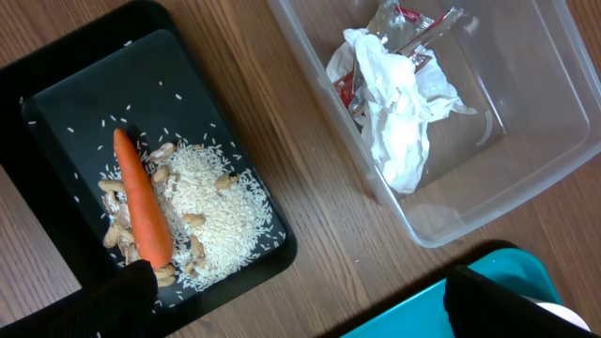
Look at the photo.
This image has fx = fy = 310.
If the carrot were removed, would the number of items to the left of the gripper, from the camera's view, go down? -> Yes
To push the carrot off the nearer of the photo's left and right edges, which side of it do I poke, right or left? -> Right
